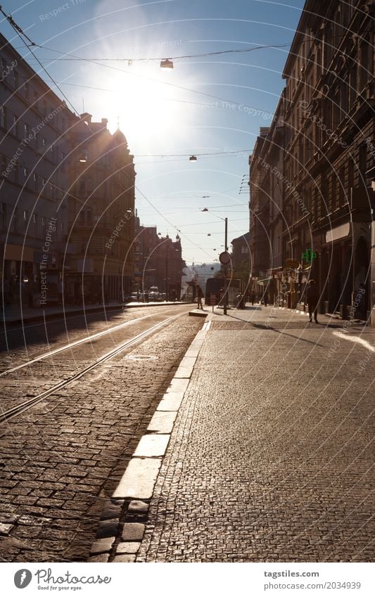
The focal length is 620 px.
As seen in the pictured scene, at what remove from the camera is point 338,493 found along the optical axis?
436 centimetres

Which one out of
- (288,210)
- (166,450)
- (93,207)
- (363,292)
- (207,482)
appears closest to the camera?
(207,482)

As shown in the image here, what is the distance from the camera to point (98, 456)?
212 inches

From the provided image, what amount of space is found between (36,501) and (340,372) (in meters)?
7.44

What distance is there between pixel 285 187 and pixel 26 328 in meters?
36.2

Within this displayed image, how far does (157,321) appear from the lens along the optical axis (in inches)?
1104

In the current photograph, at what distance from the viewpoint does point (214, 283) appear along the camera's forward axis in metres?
66.0

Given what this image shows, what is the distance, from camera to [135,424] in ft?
21.8

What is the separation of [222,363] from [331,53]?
25.7m

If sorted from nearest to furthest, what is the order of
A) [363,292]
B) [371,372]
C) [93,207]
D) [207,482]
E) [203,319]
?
1. [207,482]
2. [371,372]
3. [363,292]
4. [203,319]
5. [93,207]

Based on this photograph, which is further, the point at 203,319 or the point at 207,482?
the point at 203,319

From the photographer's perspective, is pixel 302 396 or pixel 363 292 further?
pixel 363 292

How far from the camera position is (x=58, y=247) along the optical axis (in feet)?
176

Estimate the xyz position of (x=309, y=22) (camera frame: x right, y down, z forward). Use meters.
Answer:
(7.32, -16.48, 37.19)

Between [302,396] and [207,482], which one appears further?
[302,396]

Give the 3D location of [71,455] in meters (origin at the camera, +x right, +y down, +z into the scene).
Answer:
(-1.00, 1.35, 5.35)

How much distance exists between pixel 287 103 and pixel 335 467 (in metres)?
50.1

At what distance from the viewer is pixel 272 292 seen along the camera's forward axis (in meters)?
66.1

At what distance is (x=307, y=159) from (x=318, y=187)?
468 cm

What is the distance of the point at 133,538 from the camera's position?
356cm

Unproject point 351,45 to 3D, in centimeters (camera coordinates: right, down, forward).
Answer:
(726, -1121, 2755)

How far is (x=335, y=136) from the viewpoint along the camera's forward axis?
101 feet

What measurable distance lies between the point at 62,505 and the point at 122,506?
414mm
